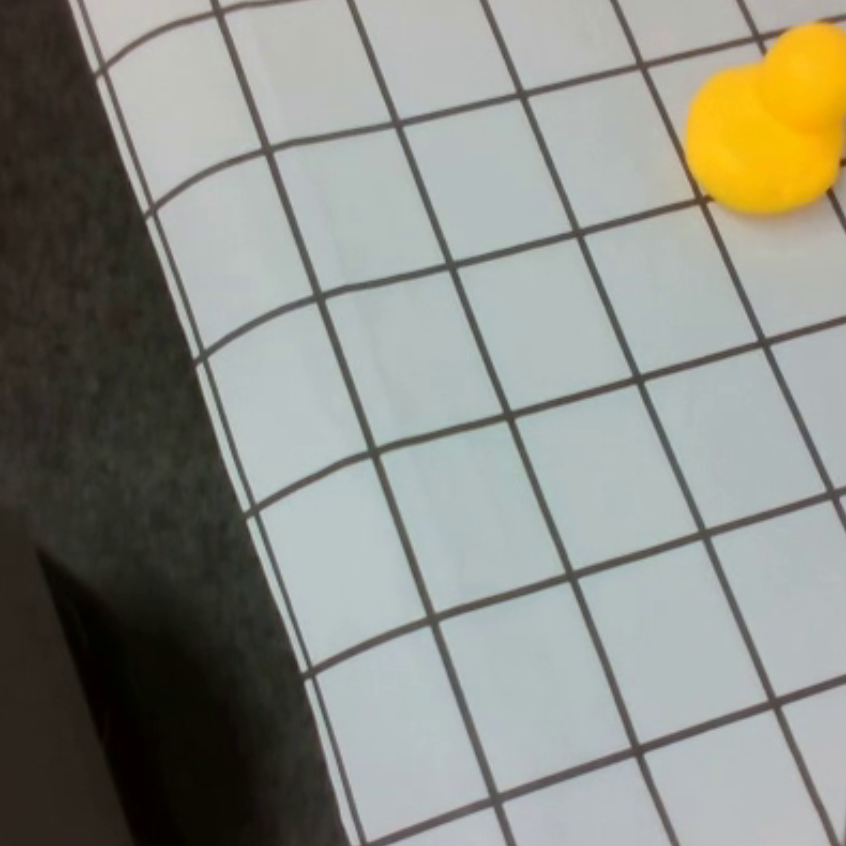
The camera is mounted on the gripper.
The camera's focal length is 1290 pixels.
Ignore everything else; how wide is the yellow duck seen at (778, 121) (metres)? roughly 0.045 meters
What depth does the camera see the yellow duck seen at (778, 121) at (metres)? roughly 0.376 meters
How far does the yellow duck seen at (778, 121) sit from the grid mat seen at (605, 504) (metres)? roughly 0.123 meters
